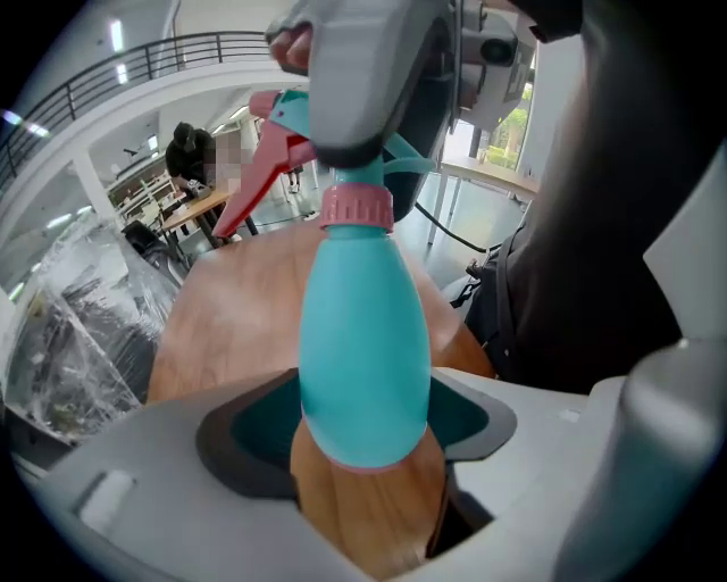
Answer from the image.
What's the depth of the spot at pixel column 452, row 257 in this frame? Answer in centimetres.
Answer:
134.5 centimetres
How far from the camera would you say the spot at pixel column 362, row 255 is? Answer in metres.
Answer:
0.077 metres
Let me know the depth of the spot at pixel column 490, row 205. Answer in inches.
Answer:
80.3 inches
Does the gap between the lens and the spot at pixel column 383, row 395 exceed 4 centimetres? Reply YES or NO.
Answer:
YES
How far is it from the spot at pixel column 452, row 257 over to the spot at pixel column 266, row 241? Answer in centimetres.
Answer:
137.9 centimetres
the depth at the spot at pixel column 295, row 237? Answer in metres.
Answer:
0.432 metres
